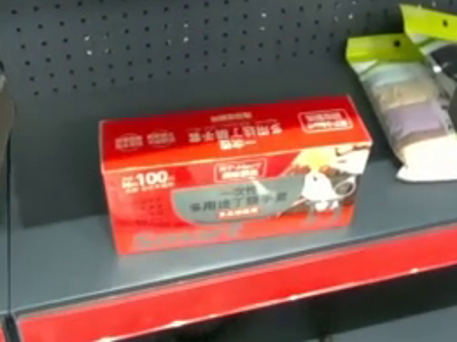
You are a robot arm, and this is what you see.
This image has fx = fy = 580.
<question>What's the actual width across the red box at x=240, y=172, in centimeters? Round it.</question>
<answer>13</answer>
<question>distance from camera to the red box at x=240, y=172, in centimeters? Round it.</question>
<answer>51</answer>
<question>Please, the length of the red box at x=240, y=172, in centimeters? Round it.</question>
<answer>23</answer>
